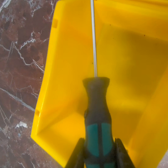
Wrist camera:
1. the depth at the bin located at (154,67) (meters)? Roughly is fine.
0.12 m
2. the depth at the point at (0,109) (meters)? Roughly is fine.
0.35 m
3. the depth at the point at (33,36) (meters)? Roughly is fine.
0.24 m
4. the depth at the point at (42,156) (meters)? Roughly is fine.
0.27 m
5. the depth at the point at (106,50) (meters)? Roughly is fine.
0.16 m
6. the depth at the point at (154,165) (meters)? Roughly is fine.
0.07 m
